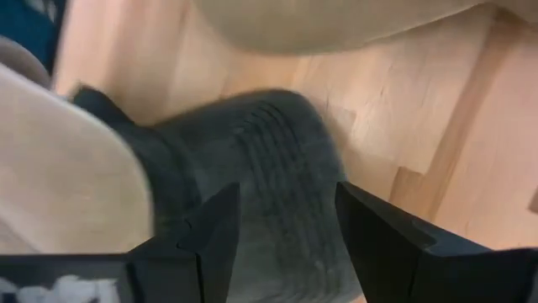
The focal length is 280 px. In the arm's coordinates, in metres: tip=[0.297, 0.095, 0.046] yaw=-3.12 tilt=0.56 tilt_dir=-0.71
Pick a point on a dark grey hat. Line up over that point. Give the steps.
Dark grey hat: at (269, 176)
Where the gripper would land: (321, 186)
Gap right in the picture ≈ -0.027 m
Gap up in the picture ≈ 0.006 m
Picture right, in the arm's axes = (cos(yaw), sin(yaw)) = (cos(-3.12), sin(-3.12)) = (-1.000, -0.022)
Picture up, in the arm's axes = (-sin(yaw), cos(yaw)) = (0.022, -1.000)
Move = gap right × picture right + gap up × picture up = -0.027 × (-1.000, -0.022) + 0.006 × (0.022, -1.000) = (0.027, -0.005) m
Target = tip + move = (0.297, 0.095) + (0.027, -0.005) = (0.324, 0.090) m
Distance to move = √(0.027² + (-0.005)²) = 0.027 m
Lined up before the move (within 0.02 m)? 0.027 ≥ 0.02, so no
